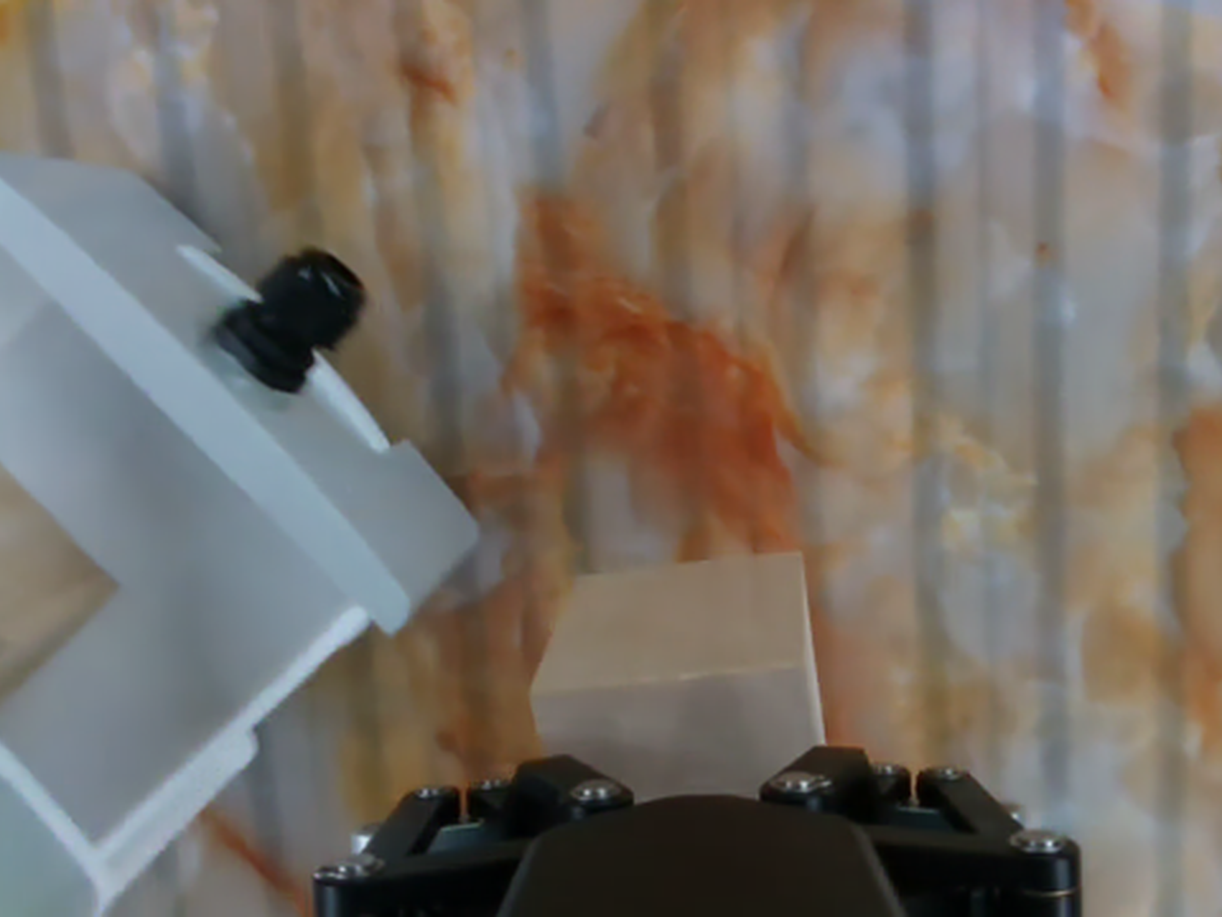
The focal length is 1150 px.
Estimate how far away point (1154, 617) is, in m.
0.394
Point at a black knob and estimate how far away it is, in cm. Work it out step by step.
Pixel: (273, 332)
Opposite edges: (245, 369), (342, 264)
Apparent span = √((342 - 245)² + (369 - 264)²) = 143 px
True span ≈ 3.8 cm
Distance from the camera = focal length · true span / apparent span = 1150 · 3.8 / 143 = 30.6 cm
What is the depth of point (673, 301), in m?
0.380
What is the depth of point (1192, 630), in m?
0.395
